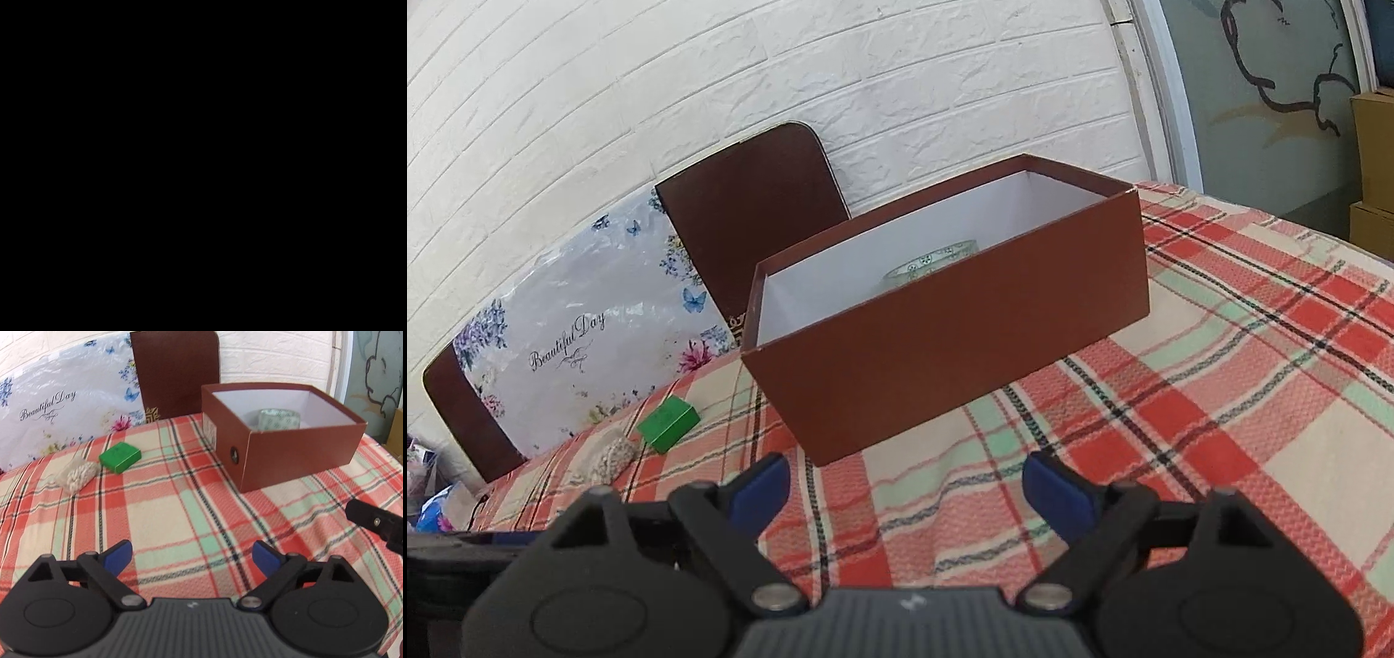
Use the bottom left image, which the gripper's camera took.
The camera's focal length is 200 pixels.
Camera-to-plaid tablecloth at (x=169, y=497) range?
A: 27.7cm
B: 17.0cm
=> A
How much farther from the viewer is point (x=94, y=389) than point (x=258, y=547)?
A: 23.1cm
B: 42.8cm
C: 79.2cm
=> A
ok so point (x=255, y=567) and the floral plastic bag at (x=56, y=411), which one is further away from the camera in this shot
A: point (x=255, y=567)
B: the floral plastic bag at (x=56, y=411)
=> B
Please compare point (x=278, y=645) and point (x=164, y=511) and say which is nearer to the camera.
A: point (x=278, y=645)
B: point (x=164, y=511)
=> A
